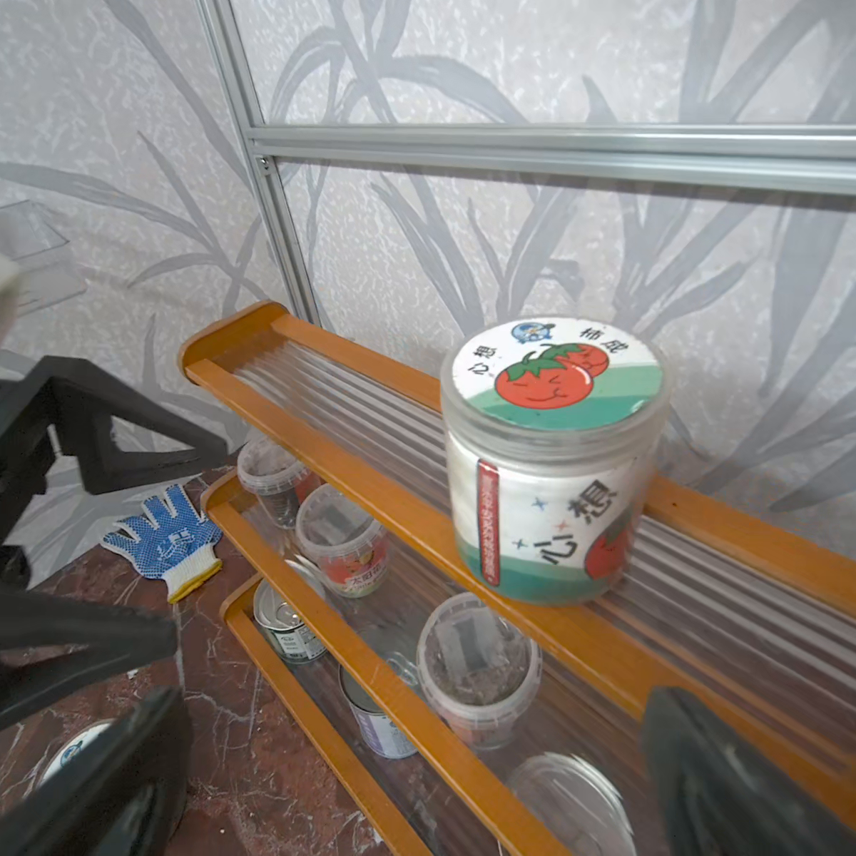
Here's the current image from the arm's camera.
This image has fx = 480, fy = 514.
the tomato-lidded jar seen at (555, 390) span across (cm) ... 8
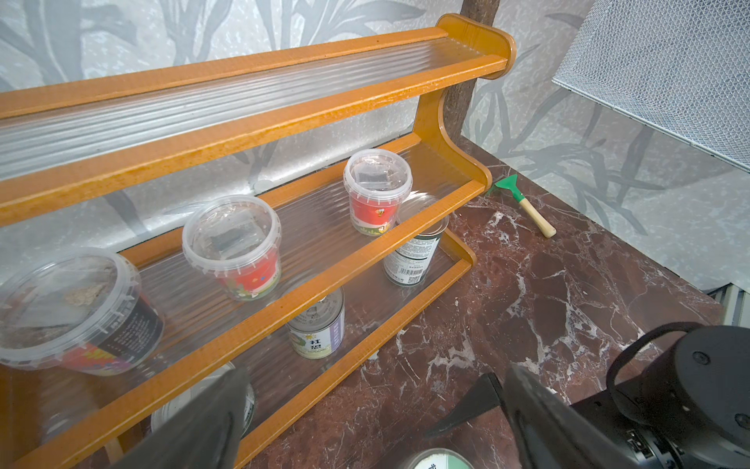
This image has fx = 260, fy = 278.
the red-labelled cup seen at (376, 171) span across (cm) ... 6
